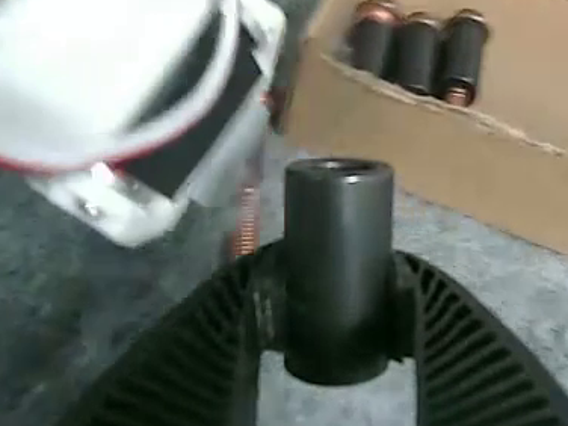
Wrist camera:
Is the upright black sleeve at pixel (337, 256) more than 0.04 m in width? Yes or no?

No.

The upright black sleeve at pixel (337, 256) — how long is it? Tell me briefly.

0.037 m.

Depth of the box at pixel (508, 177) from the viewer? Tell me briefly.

The box at pixel (508, 177) sits about 0.222 m away.

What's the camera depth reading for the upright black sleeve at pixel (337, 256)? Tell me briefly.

Close to 0.107 m.

